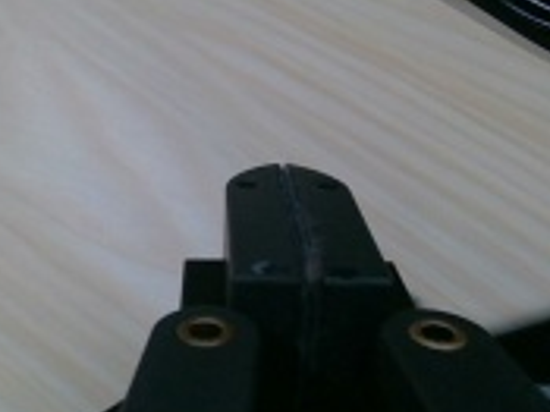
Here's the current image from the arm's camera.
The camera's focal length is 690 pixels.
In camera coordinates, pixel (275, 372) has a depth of 79 mm.
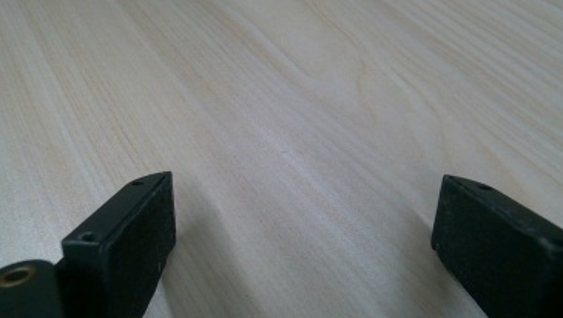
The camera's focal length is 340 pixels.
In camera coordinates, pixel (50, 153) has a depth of 117 mm.
